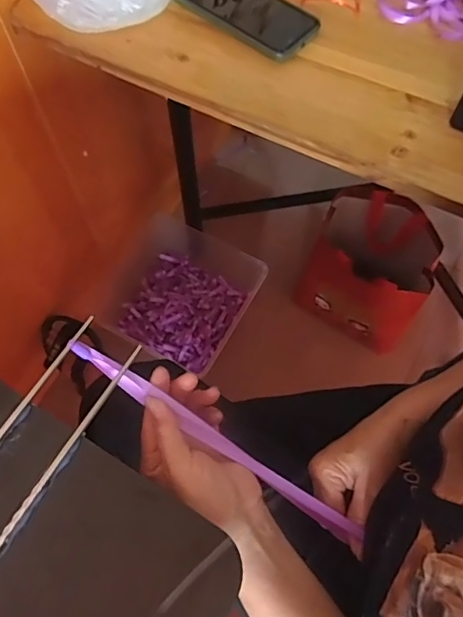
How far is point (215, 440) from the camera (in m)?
0.411
